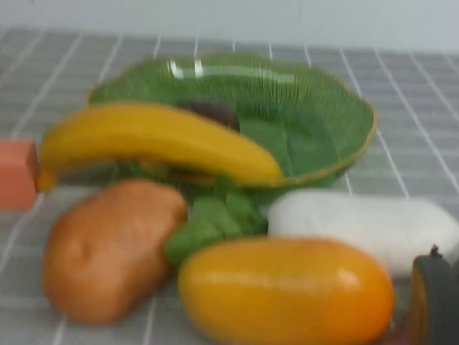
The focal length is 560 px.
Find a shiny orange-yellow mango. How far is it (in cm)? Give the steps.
Position in the image: (289, 297)
Edges: (179, 293), (394, 300)
Apparent size = √((394 - 179)² + (300 - 293)²) = 215 px
Actual size ≈ 11.5 cm
Depth = focal length × actual size / apparent size = 560 × 11.5 / 215 = 30.0 cm
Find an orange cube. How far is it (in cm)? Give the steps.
Position in the image: (5, 165)
Edges: (5, 139), (5, 209)
Apparent size = 209 - 139 = 70 px
Actual size ≈ 5.2 cm
Depth = focal length × actual size / apparent size = 560 × 5.2 / 70 = 41.6 cm
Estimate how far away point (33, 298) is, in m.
0.34
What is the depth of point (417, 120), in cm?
59.3
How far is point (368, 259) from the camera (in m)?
0.31
